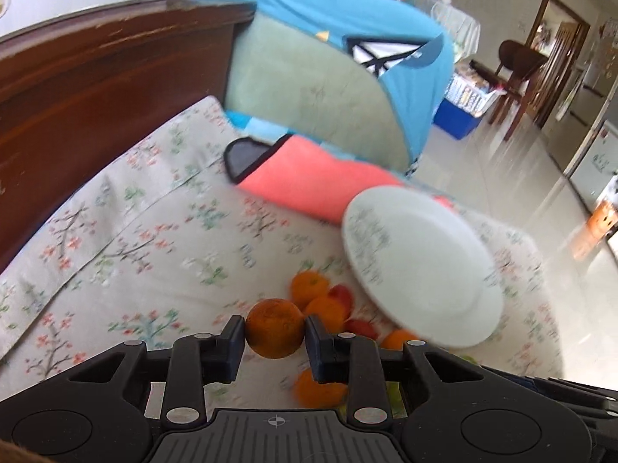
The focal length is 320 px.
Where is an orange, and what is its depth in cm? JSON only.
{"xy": [276, 328], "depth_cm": 12.8}
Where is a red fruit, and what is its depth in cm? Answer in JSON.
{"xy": [338, 292], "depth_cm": 25.5}
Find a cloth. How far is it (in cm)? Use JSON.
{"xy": [166, 251], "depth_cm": 26.5}
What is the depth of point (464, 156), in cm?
142.0
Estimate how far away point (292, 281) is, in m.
0.252
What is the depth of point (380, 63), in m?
0.366
